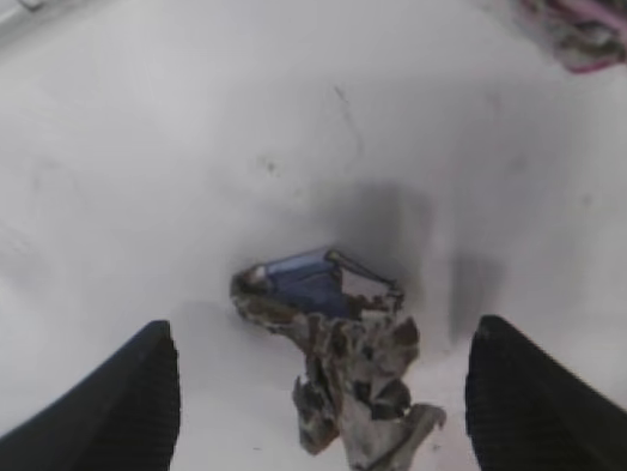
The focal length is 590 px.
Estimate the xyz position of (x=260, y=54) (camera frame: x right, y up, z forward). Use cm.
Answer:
(-1.0, 3.4, 10.8)

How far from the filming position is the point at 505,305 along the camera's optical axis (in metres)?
0.13

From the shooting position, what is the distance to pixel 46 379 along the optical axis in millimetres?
145

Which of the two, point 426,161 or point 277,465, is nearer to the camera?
point 426,161

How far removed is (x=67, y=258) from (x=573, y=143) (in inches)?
4.23

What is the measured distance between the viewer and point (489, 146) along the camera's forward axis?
0.11m

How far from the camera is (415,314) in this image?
13.1 centimetres

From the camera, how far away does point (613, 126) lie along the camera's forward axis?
110 mm

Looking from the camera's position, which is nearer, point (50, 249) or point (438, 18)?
point (438, 18)

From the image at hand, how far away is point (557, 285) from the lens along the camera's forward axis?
12.6 cm

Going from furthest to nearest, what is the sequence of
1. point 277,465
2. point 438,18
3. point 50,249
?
point 277,465 → point 50,249 → point 438,18

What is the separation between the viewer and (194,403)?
0.479 feet

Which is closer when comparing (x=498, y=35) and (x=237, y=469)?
(x=498, y=35)

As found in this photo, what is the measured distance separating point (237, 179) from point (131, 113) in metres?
0.02

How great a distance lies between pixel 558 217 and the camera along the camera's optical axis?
119 millimetres

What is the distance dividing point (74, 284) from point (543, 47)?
10.8 cm

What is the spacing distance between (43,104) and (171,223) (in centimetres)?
3.3

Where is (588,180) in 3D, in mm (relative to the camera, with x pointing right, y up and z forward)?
(54, 11, 115)

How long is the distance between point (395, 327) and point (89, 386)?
5.2 cm

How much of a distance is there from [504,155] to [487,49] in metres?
0.02

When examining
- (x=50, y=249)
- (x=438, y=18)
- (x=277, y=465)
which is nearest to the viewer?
(x=438, y=18)

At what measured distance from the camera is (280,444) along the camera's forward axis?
0.491 ft

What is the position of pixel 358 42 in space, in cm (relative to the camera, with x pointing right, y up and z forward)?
(0.8, 3.5, 10.6)
